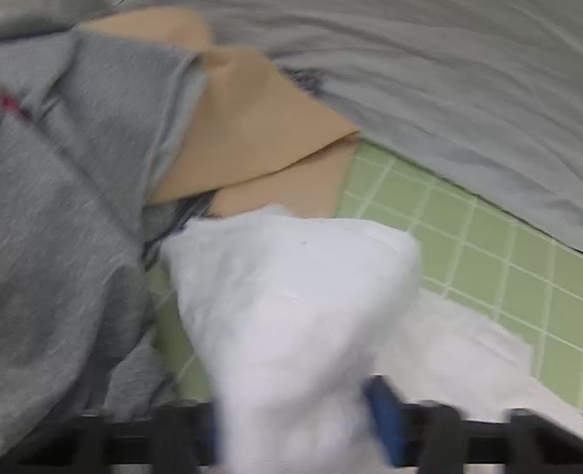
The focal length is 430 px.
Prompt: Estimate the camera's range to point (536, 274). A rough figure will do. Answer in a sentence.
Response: The z-distance from the camera to point (536, 274) is 11 inches.

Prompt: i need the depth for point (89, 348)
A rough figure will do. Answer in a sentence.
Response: Looking through the camera, point (89, 348) is about 7 inches away.

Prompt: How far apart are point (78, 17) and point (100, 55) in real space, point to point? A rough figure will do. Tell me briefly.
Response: Straight-line distance, point (78, 17) to point (100, 55): 11 inches.

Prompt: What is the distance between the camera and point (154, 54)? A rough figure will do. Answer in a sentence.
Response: The distance between the lens and point (154, 54) is 10 inches.

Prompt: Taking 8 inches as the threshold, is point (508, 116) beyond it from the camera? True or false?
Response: True

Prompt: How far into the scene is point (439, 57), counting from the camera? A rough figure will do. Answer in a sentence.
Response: From the lens, point (439, 57) is about 13 inches away.

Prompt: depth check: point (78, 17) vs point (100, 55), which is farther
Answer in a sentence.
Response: Comparing point (100, 55) and point (78, 17), the more distant object is point (78, 17).

